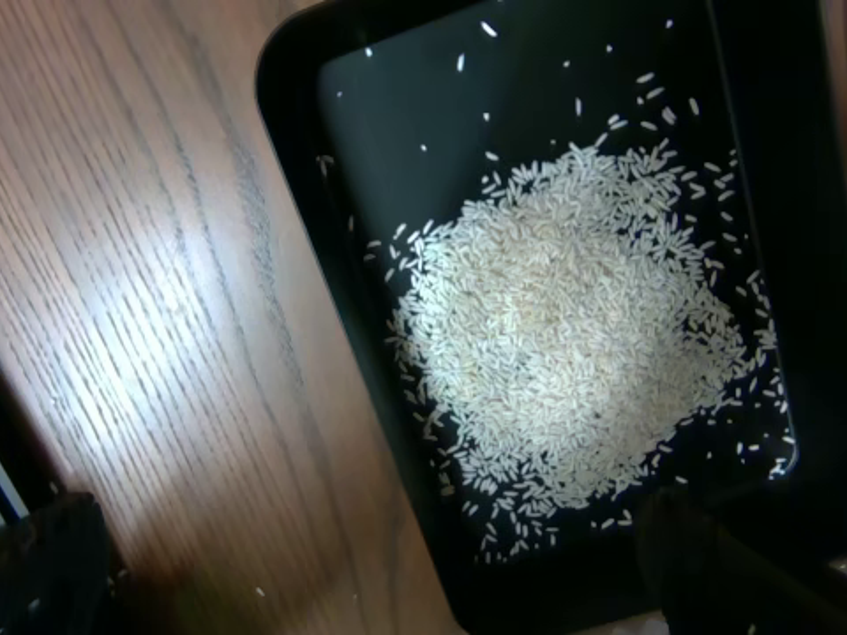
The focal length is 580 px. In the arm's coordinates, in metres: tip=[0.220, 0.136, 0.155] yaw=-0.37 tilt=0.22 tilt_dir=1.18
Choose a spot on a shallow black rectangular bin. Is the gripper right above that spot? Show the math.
Shallow black rectangular bin: pixel (738, 53)
Where the gripper would land: (363, 308)
Offset right in the image ~ 0.145 m
Offset up in the image ~ 0.105 m
Image right, in the arm's axes = (cos(yaw), sin(yaw)) = (cos(-0.37), sin(-0.37)) = (0.932, -0.362)
Image up, in the arm's axes = (-sin(yaw), cos(yaw)) = (0.362, 0.932)
Move = offset right * image right + offset up * image up = 0.145 * (0.932, -0.362) + 0.105 * (0.362, 0.932) = (0.173, 0.045) m
Target = tip + move = (0.220, 0.136) + (0.173, 0.045) = (0.393, 0.181) m
Length of the move = sqrt(0.173**2 + 0.045**2) = 0.179 m
Lined up (within 0.02 m)? 0.179 >= 0.02, so no
